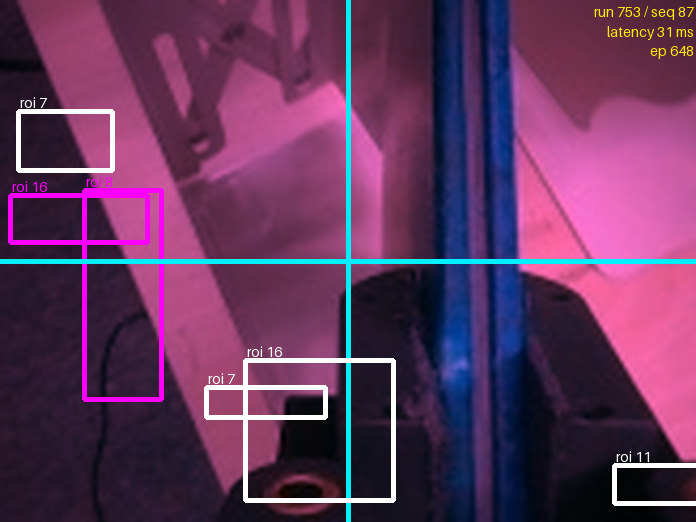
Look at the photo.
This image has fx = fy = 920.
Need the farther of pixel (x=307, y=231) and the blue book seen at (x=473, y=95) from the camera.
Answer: Pixel (x=307, y=231).
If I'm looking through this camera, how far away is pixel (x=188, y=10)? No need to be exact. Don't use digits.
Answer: Two hundred eighty-nine millimetres.
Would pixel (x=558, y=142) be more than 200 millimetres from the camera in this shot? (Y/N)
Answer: Y.
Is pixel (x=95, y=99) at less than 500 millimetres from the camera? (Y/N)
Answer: Y.
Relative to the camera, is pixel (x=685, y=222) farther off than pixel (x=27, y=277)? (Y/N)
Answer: N.
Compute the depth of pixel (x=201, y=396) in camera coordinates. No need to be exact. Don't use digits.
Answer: Three hundred eighty-three millimetres.
